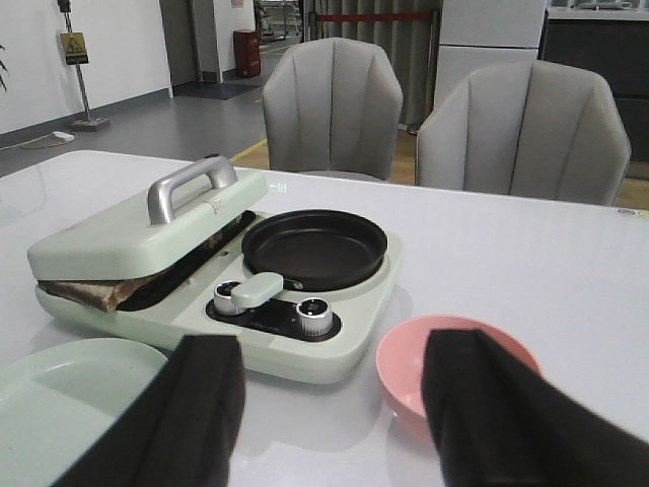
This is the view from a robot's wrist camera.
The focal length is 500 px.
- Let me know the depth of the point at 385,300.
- About 51.3 cm
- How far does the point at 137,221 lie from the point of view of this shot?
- About 50.5 cm
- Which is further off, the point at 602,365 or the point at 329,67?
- The point at 329,67
